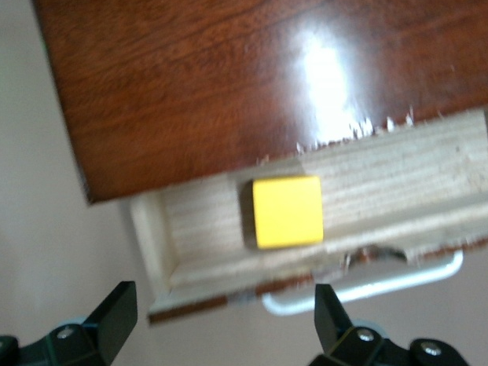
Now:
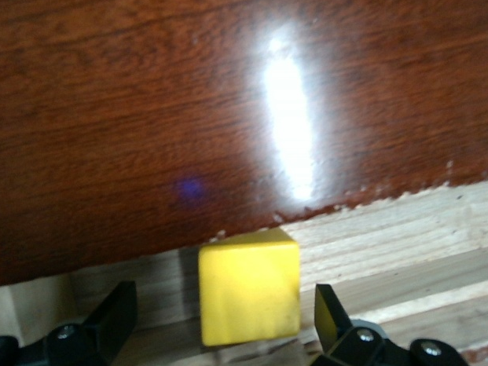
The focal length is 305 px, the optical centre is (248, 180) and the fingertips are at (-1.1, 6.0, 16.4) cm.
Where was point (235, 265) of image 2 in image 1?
[276, 191]
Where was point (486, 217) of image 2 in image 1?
[483, 164]
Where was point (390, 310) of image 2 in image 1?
[394, 229]
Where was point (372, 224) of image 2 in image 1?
[383, 172]
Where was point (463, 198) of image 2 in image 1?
[460, 149]
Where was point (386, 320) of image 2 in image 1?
[390, 235]
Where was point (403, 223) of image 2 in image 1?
[409, 171]
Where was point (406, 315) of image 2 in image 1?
[406, 232]
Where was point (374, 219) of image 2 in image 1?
[384, 169]
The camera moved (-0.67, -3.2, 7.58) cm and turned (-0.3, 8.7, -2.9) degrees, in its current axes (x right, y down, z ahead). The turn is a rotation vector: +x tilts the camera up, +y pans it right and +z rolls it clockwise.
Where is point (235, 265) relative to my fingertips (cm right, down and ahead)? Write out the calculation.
Match in image 1: (276, 191)
Lens distortion: small
With the camera's turn undone = (276, 191) rotated by (0.3, -8.7, 2.9) degrees = (229, 190)
Disparity in y = 190 - 265 = -75 px
Pixels from centre = 190 - 180 = 10 px
Depth = (focal length * move down - pixels from centre * move ahead) / disparity = (305 * (-3.2) - 10 * 7.58) / (-75) = (-976 - 75.8) / (-75) = -1051.8 / (-75) = 14.0 cm
Right of the camera = (x - centre x) * depth / focal length = (235 - 248) * 14.0 / 305 = -0.6 cm
Down from the camera = (y - centre y) * depth / focal length = (265 - 180) * 14.0 / 305 = 3.9 cm
From the fingertips = (right, down, depth) - fingertips = (-0.6, 3.9, 14.0) - (-1.1, 6.0, 16.4) = (0.5, -2.1, -2.4) cm
Would the fingertips close on that exact spot? no
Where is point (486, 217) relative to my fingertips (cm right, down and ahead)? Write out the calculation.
Match in image 1: (483, 164)
Lens distortion: small
With the camera's turn undone = (483, 164) rotated by (0.3, -8.7, 2.9) degrees = (417, 174)
Disparity in x = 417 - 486 = -69 px
Pixels from centre = 417 - 248 = 169 px
Depth = (focal length * move right - pixels from centre * move ahead) / disparity = (305 * (-0.67) - 169 * 7.58) / (-69) = (-204.35 - 1281.02) / (-69) = -1485.37 / (-69) = 21.5 cm
Right of the camera ≈ 17.0 cm
Down from the camera ≈ 2.6 cm
From the fingertips = (right, down, depth) - fingertips = (17.0, 2.6, 21.5) - (-1.1, 6.0, 16.4) = (18.1, -3.4, 5.1) cm
Would the fingertips close on that exact spot? no
